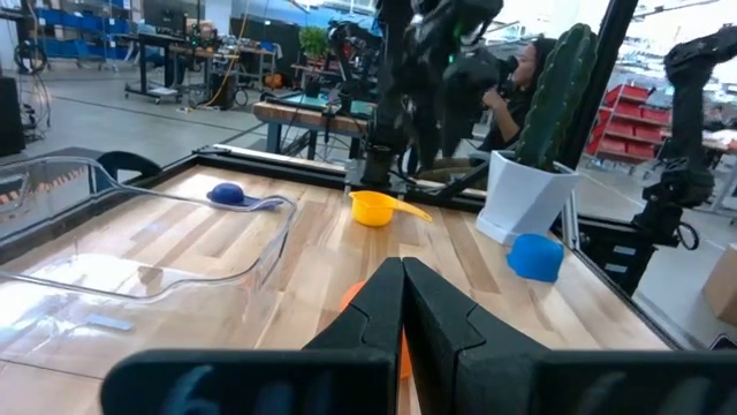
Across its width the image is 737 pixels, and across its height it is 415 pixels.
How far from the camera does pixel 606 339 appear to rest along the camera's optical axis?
0.425 meters

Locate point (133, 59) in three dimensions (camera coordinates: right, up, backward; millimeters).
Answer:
(-3433, 2179, -5322)

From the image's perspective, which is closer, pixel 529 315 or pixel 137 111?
pixel 529 315

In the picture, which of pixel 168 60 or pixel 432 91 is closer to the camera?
pixel 432 91

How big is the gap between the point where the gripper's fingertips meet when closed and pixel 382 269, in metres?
0.016

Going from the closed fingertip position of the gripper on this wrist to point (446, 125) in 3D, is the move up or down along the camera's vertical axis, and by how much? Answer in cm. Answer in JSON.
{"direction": "up", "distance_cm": 12.1}

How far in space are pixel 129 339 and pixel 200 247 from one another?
16.9 cm

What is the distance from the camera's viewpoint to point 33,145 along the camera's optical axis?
3.105 m

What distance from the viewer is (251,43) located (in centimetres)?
480.0

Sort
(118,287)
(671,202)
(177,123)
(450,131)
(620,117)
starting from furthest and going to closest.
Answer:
1. (620,117)
2. (177,123)
3. (671,202)
4. (450,131)
5. (118,287)

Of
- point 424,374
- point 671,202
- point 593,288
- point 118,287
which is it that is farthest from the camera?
point 671,202

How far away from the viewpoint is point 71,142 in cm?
333.8

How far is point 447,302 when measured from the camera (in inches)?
2.99

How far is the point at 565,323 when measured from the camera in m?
0.444

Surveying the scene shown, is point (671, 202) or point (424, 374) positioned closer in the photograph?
point (424, 374)

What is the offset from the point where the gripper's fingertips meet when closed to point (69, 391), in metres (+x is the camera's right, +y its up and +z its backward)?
(-0.219, -0.106, -0.146)

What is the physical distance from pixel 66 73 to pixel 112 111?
1.179 m

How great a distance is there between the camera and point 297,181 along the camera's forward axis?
765 millimetres

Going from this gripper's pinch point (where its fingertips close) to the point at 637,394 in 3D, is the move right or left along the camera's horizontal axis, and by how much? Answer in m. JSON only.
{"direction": "right", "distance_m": 0.016}

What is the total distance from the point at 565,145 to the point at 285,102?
157.2 centimetres

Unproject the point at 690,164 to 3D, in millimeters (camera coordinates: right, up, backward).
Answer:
(625, 91, -721)

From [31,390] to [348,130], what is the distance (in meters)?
1.586

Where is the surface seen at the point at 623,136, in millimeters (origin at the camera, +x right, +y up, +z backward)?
(3434, 1006, -5024)

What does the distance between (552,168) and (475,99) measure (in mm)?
268

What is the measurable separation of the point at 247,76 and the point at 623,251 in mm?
5144

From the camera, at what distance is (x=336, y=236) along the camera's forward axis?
0.559 metres

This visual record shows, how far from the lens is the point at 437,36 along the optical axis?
17.88 inches
